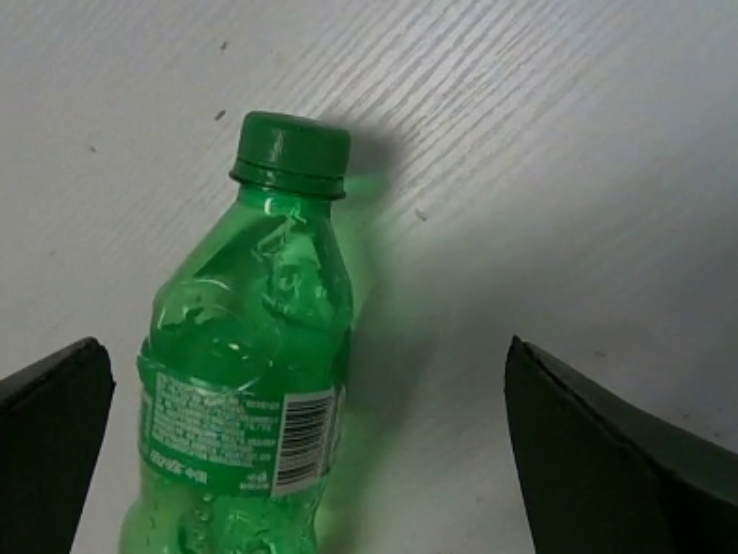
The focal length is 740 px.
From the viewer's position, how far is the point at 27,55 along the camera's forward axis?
0.255m

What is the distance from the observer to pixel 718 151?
0.200m

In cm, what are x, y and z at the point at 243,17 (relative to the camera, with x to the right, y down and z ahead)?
(-4.0, -8.2, 23.0)

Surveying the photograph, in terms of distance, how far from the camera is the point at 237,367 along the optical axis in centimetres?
18.8

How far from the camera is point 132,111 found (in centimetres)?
24.7

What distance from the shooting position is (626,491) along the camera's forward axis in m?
0.091

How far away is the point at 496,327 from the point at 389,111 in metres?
0.073

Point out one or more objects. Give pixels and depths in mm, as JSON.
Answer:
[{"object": "green bottle", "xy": [241, 438], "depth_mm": 189}]

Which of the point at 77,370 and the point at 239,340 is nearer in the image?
the point at 77,370

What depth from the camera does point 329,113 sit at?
0.228 metres

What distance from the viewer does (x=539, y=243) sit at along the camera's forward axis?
0.217m

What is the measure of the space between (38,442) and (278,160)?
4.01 inches

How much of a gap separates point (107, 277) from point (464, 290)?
0.128 meters

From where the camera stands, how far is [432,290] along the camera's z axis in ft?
0.749

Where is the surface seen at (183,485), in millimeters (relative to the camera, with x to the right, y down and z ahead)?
(-50, 56, 196)

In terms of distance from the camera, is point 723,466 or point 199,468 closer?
point 723,466

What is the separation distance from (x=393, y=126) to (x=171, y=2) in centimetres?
8.5

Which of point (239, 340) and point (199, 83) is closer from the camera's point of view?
point (239, 340)
